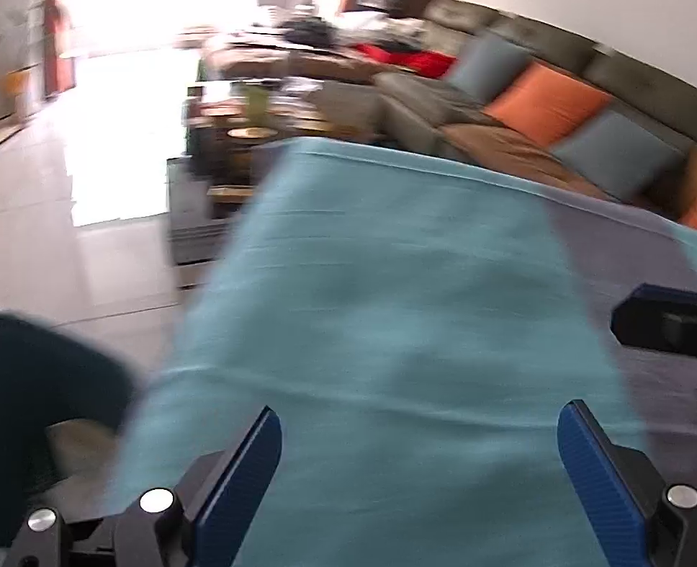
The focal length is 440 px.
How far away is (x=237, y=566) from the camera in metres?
0.120

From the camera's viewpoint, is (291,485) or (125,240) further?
(125,240)

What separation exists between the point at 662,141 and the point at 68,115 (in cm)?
326.4

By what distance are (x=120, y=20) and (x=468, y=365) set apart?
15.287ft

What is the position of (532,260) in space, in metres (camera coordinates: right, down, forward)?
(0.126, -0.016, 0.286)

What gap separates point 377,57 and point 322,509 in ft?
8.405

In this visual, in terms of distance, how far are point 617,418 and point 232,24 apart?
470.6 cm

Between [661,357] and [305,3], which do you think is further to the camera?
[305,3]

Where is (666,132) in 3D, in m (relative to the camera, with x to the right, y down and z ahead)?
(1.163, -0.584, 1.279)

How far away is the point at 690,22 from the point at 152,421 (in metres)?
2.191

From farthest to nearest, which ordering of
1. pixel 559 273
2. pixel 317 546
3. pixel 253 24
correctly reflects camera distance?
pixel 253 24
pixel 559 273
pixel 317 546

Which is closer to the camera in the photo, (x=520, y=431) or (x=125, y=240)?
(x=520, y=431)

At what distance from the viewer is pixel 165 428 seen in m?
0.157

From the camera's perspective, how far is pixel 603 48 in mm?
1657

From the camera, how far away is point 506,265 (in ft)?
0.906

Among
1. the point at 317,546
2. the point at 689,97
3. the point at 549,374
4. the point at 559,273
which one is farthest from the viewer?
the point at 689,97

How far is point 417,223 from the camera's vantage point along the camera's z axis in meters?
0.295

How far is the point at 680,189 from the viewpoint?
1235 millimetres

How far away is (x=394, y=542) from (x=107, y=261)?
1458 mm

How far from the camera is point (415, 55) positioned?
230.4 cm

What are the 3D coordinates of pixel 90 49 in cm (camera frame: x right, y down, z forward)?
(-259.0, -221.0, 331.1)

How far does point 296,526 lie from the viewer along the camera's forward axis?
134 millimetres

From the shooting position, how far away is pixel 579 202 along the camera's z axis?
0.372 m
